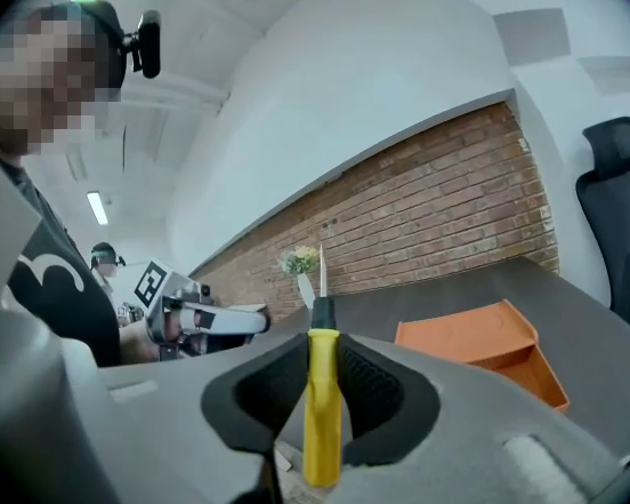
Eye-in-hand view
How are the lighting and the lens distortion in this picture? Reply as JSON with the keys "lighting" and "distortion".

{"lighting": "bright indoor light", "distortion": "strong wide-angle curve"}

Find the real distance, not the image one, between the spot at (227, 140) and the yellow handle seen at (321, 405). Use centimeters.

181.3 cm

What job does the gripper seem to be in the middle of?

Holding or moving a pointed hand tool

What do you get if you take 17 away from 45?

Taking 17 away from 45 leaves 28.

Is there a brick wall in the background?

Yes, part of the back wall is exposed brick.

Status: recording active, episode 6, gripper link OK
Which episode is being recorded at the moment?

Episode 6

